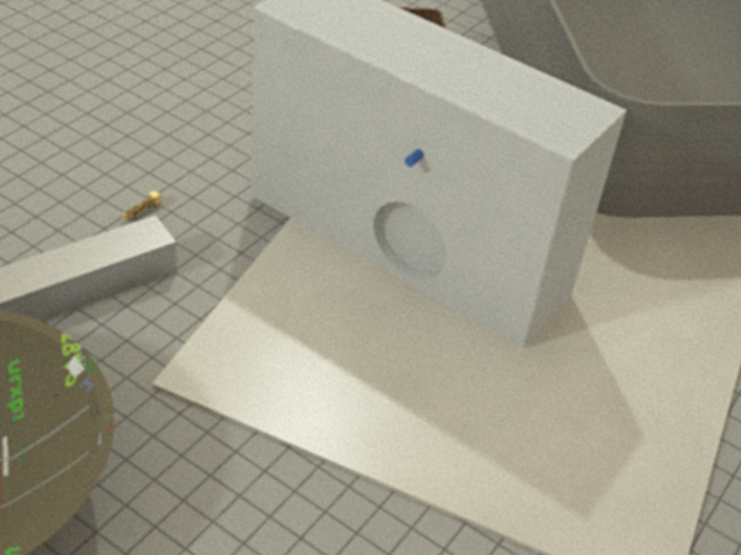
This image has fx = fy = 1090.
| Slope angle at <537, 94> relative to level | 0 deg |
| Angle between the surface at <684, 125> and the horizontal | 90 deg |
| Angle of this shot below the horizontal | 43 deg |
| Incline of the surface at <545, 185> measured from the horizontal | 90 deg |
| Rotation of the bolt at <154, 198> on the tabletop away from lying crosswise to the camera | 51 deg |
